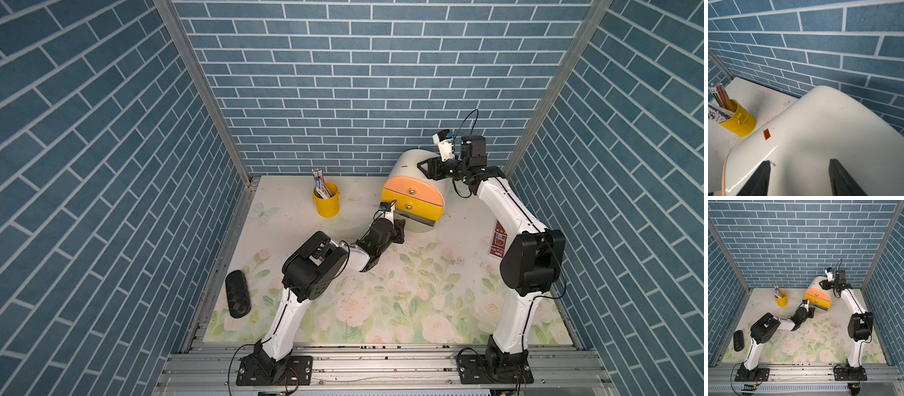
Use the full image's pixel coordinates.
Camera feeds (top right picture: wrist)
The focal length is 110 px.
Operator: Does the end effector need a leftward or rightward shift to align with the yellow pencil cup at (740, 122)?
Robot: Left
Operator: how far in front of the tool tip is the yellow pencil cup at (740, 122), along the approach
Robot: About 250 mm
